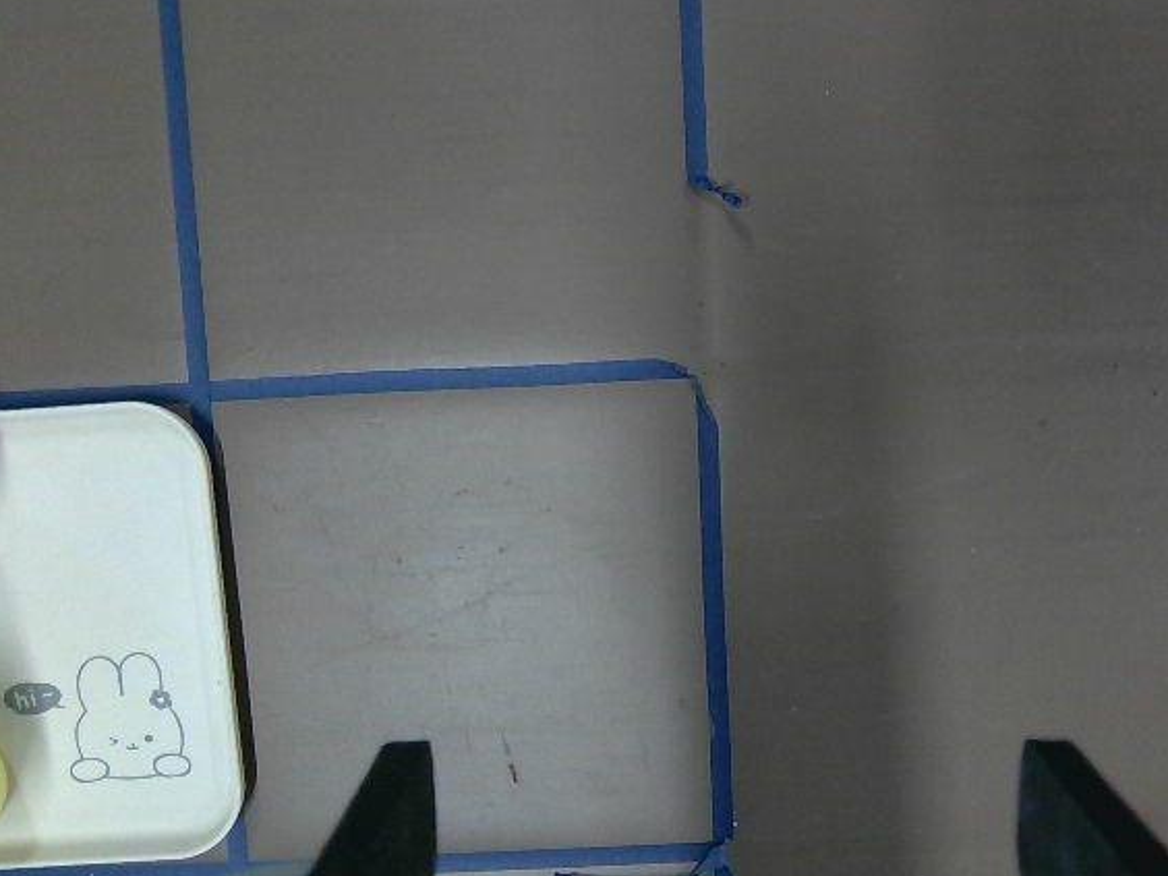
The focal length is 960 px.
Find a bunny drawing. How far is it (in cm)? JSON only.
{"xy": [123, 721], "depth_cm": 46.7}
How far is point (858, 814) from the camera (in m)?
0.473
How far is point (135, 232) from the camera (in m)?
0.449
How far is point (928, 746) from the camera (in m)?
0.470
